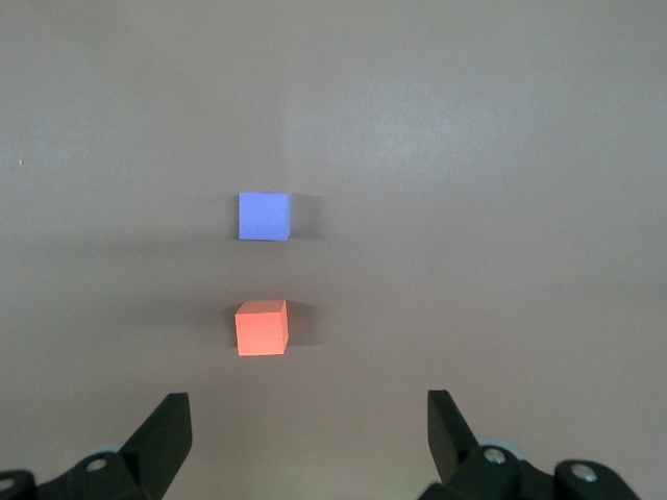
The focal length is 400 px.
(1) If the gripper and the orange block at pixel (263, 333) were listed in the camera's left-to-right order, would the orange block at pixel (263, 333) come last?
Solution: No
(2) Hand placement for shoving the orange block at pixel (263, 333) away from the gripper: left or right side of it, from the camera's view?
Solution: Right
